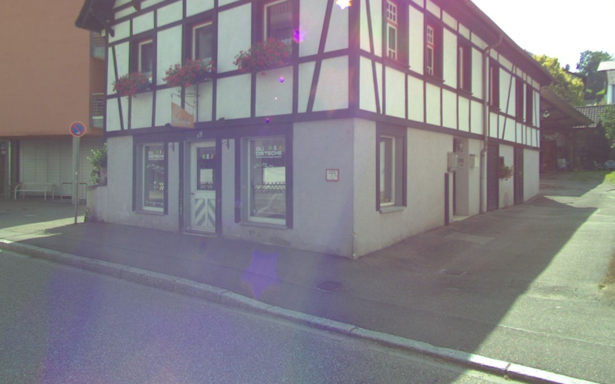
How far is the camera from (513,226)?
11.7m

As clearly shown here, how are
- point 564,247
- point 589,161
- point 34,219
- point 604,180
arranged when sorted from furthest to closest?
point 589,161
point 604,180
point 34,219
point 564,247

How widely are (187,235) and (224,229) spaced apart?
1.10 metres

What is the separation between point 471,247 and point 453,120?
364 cm

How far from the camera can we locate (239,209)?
9.37 metres

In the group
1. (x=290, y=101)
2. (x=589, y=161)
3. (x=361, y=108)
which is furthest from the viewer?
(x=589, y=161)

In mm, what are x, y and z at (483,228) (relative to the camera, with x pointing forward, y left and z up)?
(11270, -3930, -790)

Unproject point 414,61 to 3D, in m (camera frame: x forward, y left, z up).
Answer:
(9.70, -2.14, 2.57)

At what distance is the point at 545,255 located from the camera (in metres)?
8.60

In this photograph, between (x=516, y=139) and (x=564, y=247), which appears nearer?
(x=564, y=247)

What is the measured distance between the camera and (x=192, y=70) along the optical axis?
929cm

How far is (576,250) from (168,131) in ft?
27.4

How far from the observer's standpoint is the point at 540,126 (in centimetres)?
2076

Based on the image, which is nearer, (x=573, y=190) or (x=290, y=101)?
(x=290, y=101)

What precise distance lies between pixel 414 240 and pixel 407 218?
466 millimetres

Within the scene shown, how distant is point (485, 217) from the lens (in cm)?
1315

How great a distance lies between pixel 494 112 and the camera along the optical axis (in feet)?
48.3

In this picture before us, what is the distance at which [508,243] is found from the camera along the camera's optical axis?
31.4ft

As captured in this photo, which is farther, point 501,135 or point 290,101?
point 501,135

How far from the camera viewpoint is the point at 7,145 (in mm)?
22364

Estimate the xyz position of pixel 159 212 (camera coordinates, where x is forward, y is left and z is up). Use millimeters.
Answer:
(11039, 3599, -493)

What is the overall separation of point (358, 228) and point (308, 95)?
7.81ft

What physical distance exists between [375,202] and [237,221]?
2.79 m
